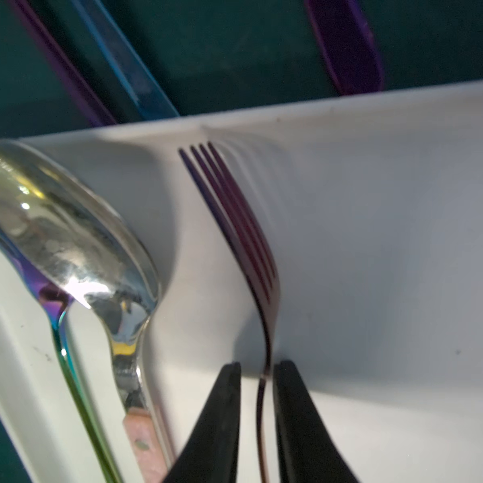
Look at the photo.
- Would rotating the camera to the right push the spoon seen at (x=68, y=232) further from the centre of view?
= yes
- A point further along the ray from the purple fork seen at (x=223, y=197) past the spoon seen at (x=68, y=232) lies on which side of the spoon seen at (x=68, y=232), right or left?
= left
